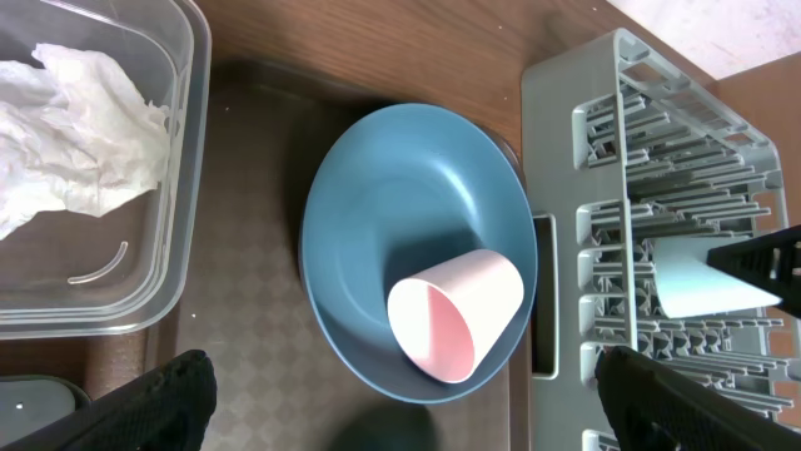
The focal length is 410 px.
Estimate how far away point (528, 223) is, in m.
0.34
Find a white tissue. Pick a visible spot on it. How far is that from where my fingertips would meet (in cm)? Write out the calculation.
Where the fingertips would meet: at (399, 370), depth ≈ 9.5 cm
White tissue: at (84, 138), depth ≈ 16.2 cm
Forward = object depth - fingertip depth = 16.2 - 9.5 = 6.7 cm
Right of the fingertips ≈ -12.8 cm
Down from the fingertips ≈ -6.9 cm
Distance = sqrt(forward^2 + right^2 + down^2) = sqrt(6.7^2 + (-12.8)^2 + (-6.9)^2) = 16.0 cm
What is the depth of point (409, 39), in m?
0.35
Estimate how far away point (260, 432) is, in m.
0.24
